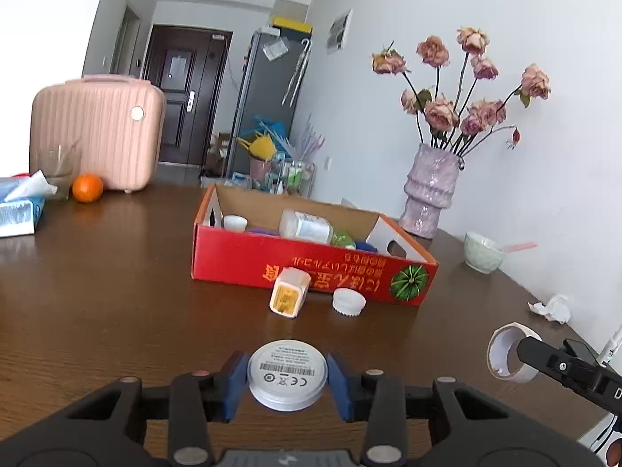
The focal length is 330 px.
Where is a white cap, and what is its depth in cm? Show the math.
Pixel: (349, 302)
Edge pixels: (332, 297), (364, 307)
Span in pixels = sqrt((364 - 332)**2 + (307 - 297)**2) = 34 px
Real span ~ 4.0 cm
Depth = focal length * real span / span in pixels = 330 * 4.0 / 34 = 38.8 cm
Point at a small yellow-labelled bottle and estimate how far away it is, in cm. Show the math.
Pixel: (289, 293)
Edge pixels: (281, 315), (297, 268)
Span in pixels = sqrt((297 - 281)**2 + (315 - 268)**2) = 50 px
Real span ~ 5.7 cm
Depth = focal length * real span / span in pixels = 330 * 5.7 / 50 = 37.6 cm
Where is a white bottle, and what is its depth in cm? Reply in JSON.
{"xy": [307, 225], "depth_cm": 54.6}
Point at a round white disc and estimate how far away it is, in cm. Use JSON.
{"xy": [287, 374], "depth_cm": 12.9}
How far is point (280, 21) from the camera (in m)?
2.64
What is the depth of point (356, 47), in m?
1.72
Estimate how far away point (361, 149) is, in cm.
165.1
